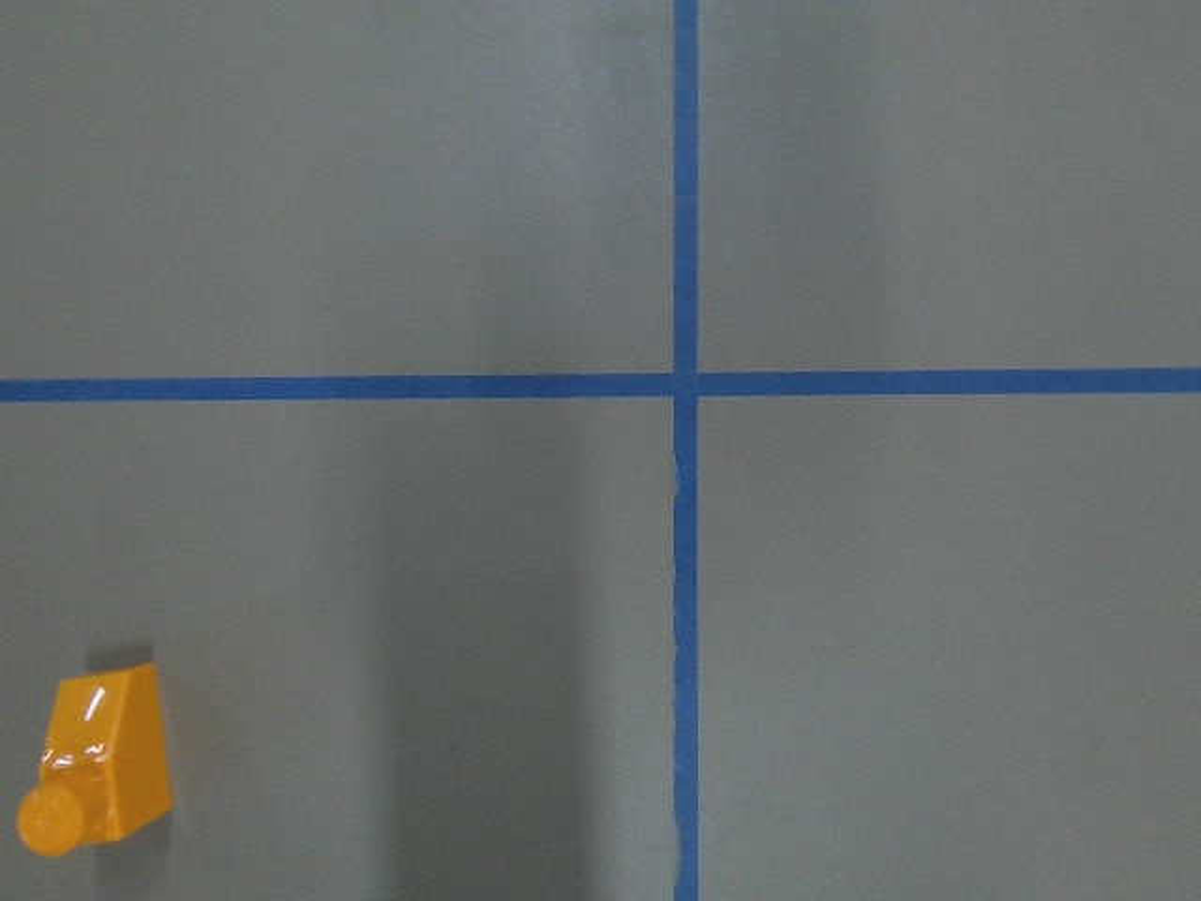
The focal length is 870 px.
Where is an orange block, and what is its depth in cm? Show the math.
Position in the image: (106, 778)
Opposite edges: (77, 678), (100, 841)
Apparent size = √((100 − 77)² + (841 − 678)²) = 165 px
Actual size ≈ 6.6 cm
Depth = focal length × actual size / apparent size = 870 × 6.6 / 165 = 34.8 cm
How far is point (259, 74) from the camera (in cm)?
38.6
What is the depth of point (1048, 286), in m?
0.36
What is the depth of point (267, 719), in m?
0.37
